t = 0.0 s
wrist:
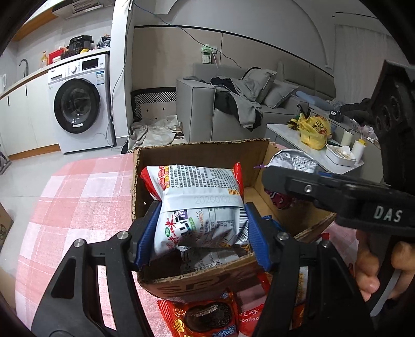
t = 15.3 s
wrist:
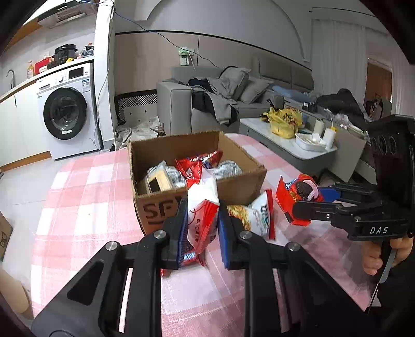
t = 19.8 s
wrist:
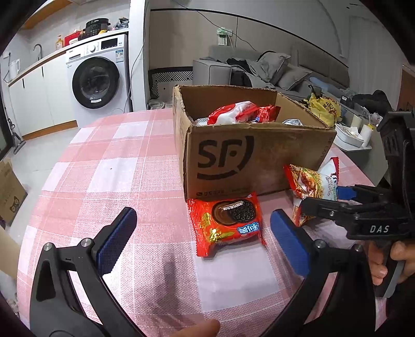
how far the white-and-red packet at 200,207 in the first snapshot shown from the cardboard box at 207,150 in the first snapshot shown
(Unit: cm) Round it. 19 cm
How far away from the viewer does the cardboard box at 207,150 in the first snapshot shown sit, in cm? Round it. 29 cm
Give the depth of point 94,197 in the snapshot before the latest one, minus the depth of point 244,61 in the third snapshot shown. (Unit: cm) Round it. -169 cm
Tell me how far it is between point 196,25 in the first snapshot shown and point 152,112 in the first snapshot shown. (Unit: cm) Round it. 177 cm
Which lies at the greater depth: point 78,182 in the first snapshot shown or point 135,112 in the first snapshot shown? point 135,112 in the first snapshot shown
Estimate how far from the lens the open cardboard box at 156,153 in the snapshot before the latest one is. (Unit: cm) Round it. 42 cm
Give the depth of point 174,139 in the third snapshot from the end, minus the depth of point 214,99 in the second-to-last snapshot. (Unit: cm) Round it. 30 cm
